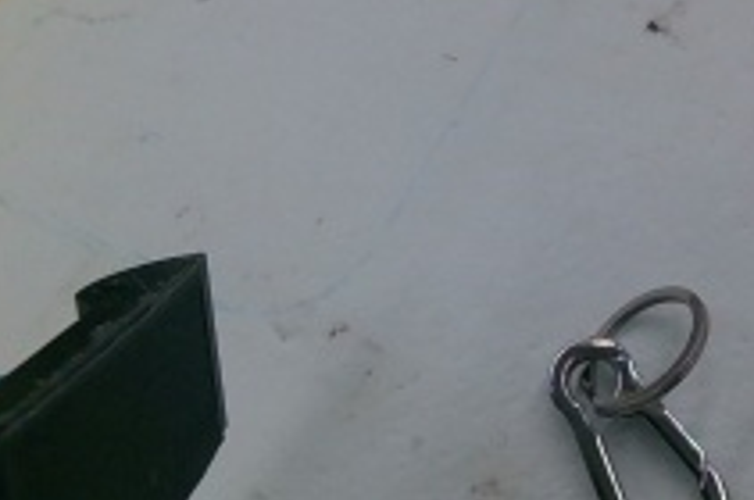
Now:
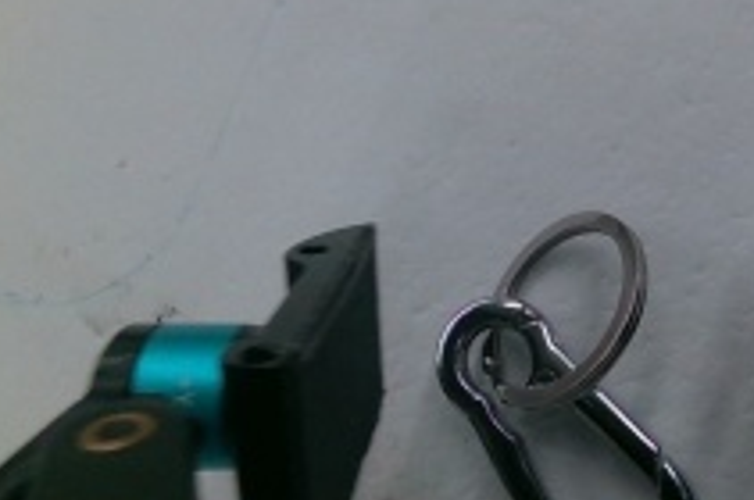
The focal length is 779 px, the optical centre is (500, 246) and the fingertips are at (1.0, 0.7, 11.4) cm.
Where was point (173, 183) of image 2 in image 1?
[357, 239]
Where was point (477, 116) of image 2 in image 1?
[592, 217]
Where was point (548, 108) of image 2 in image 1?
[645, 218]
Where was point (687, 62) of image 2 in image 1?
[748, 199]
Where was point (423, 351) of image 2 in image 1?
[533, 376]
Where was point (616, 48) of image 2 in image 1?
[697, 183]
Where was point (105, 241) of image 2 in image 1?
[299, 273]
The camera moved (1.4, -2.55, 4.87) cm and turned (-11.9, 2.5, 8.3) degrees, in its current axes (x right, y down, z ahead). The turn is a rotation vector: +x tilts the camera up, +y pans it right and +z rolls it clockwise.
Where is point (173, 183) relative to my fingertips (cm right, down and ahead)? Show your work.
In image 1: (357, 239)
Lens distortion: small
Corrected for the turn = (357, 239) rotated by (11.9, -2.5, -8.3) degrees = (307, 98)
Parallax in x = 307 - 173 = 134 px
Pixels from centre = 307 - 500 = -193 px
Depth = (focal length · move right - pixels from centre · move ahead) / parallax = (779 · 1.4 - (-193) · 4.87) / 134 = (1090.6 - (-939.91)) / 134 = 2030.51 / 134 = 15.2 cm
Right of the camera = (x - centre x) · depth / focal length = (173 - 500) · 15.2 / 779 = -6.4 cm
Down from the camera = (y - centre y) · depth / focal length = (183 - 246) · 15.2 / 779 = -1.2 cm
From the fingertips = (right, down, depth) - fingertips = (-6.4, -1.2, 15.2) - (1.0, 0.7, 11.4) = (-7.4, -1.9, 3.8) cm
Between the fingers? no
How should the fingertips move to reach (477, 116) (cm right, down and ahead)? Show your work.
In image 1: (592, 217)
Lens distortion: small
Corrected for the turn = (592, 217) rotated by (11.9, -2.5, -8.3) degrees = (543, 41)
Parallax in y = 41 - 116 = -75 px
Pixels from centre = 41 - 246 = -205 px
Depth = (focal length · move down - pixels from centre · move ahead) / parallax = (779 · (-2.55) - (-205) · 4.87) / (-75) = (-1986.45 - (-998.35)) / (-75) = -988.1 / (-75) = 13.2 cm
Right of the camera = (x - centre x) · depth / focal length = (477 - 500) · 13.2 / 779 = -0.4 cm
Down from the camera = (y - centre y) · depth / focal length = (116 - 246) · 13.2 / 779 = -2.2 cm
From the fingertips = (right, down, depth) - fingertips = (-0.4, -2.2, 13.2) - (1.0, 0.7, 11.4) = (-1.4, -2.9, 1.8) cm
Between the fingers? no
